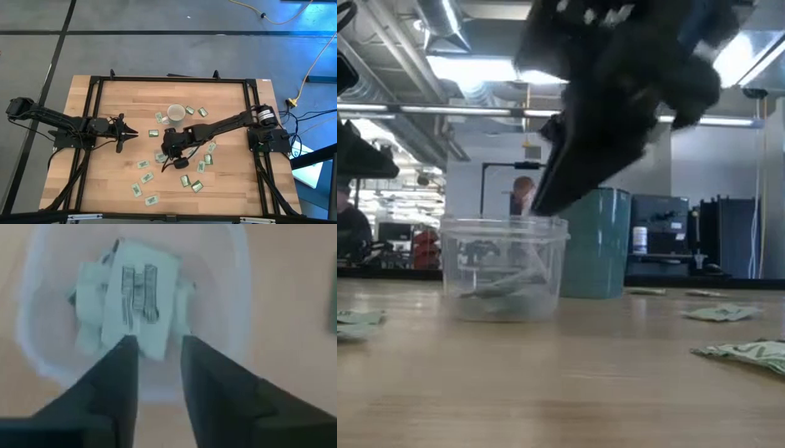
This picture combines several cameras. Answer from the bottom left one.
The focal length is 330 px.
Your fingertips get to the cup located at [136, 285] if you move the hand 0 inches left, 0 inches up and 3 inches forward.
